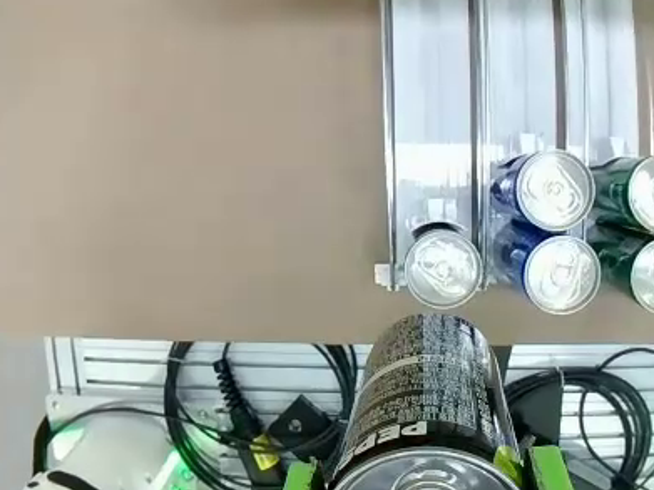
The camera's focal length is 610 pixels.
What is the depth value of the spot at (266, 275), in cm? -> 53.8 cm
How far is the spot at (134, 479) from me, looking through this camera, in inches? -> 24.2 in
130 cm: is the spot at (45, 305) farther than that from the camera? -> no
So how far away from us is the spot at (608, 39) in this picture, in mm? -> 472 mm
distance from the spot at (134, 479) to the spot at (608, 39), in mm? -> 651 mm
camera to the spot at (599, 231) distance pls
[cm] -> 43.9 cm
